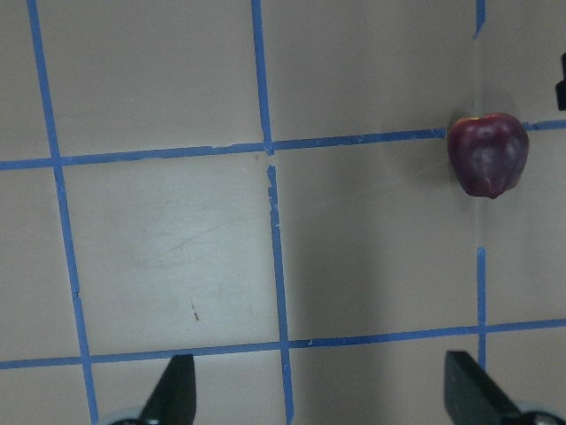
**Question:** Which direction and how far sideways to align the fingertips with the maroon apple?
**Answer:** 185 mm right

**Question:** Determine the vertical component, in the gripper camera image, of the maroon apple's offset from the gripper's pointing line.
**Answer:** 96 mm up

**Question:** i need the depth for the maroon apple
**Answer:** 402 mm

